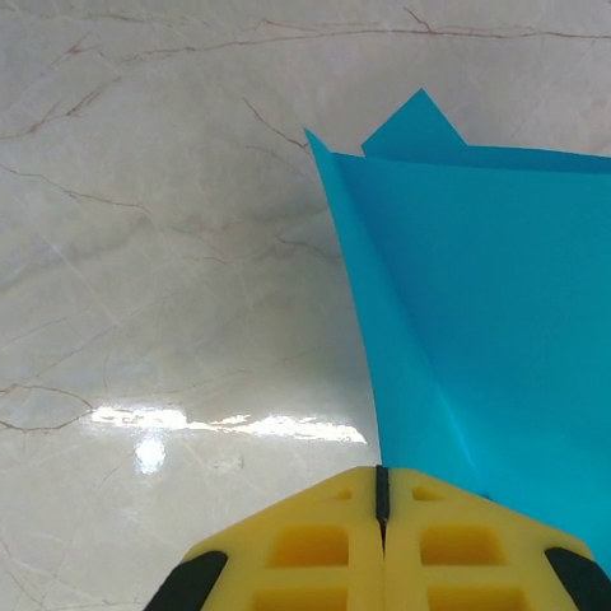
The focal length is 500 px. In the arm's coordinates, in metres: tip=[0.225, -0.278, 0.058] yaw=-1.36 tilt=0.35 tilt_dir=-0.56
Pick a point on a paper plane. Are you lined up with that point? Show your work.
Paper plane: at (527, 317)
Going straight down, the gripper lands at: (344, 409)
Error right in the picture ≈ 0.049 m
Error up in the picture ≈ 0.023 m
Picture right, in the arm's axes = (cos(yaw), sin(yaw)) = (cos(-1.36), sin(-1.36)) = (0.209, -0.978)
Picture up, in the arm's axes = (-sin(yaw), cos(yaw)) = (0.978, 0.209)
Move = error right × picture right + error up × picture up = 0.049 × (0.209, -0.978) + 0.023 × (0.978, 0.209) = (0.033, -0.043) m
Target = tip + move = (0.225, -0.278) + (0.033, -0.043) = (0.258, -0.321) m
Length of the move = √(0.033² + (-0.043)²) = 0.054 m
Lined up (within 0.02 m)? 0.054 ≥ 0.02, so no
